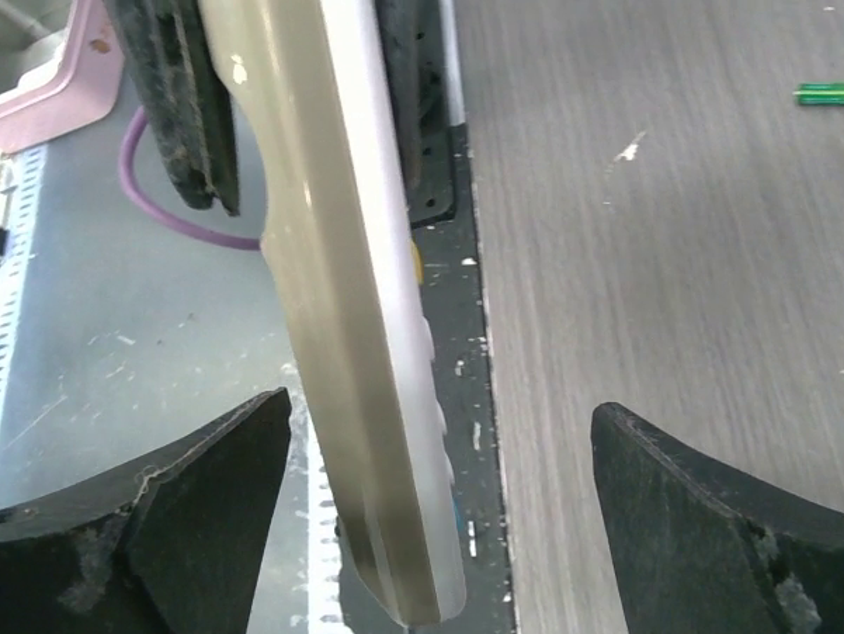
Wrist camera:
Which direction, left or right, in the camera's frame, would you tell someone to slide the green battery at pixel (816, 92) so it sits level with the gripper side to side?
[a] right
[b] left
b

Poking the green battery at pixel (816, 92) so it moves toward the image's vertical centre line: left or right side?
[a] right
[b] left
a

